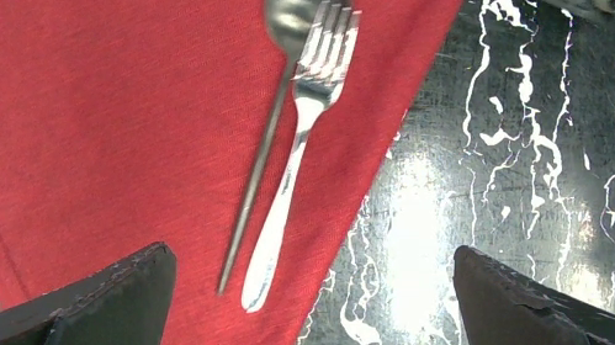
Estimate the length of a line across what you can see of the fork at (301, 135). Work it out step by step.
True size ≈ 19.5 cm
Edge pixels: (248, 310), (341, 6)
Size in the image = √((341 − 248)² + (310 − 6)²) = 318 px
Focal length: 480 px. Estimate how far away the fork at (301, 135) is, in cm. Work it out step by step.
Distance from the camera = focal length × true size ÷ size in the image = 480 × 19.5 ÷ 318 = 29.4 cm
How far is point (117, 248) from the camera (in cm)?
30.7
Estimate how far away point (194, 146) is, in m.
0.296
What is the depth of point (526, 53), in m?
0.292
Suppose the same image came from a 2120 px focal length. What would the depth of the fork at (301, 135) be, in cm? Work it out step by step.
Distance from the camera = focal length × true size ÷ size in the image = 2120 × 19.5 ÷ 318 = 130.0 cm
